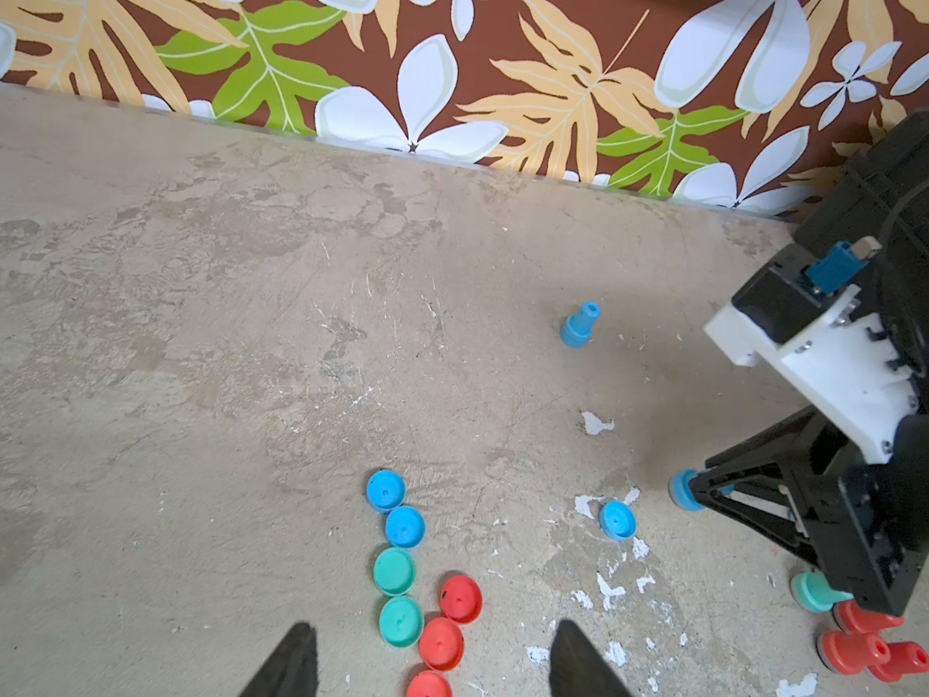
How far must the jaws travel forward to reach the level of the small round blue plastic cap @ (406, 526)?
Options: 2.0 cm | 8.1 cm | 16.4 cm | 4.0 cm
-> 16.4 cm
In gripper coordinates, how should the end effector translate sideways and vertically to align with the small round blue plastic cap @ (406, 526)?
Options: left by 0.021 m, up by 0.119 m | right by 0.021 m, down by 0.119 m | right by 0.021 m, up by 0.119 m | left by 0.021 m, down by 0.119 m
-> left by 0.021 m, down by 0.119 m
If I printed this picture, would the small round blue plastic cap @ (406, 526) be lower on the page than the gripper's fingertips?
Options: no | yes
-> no
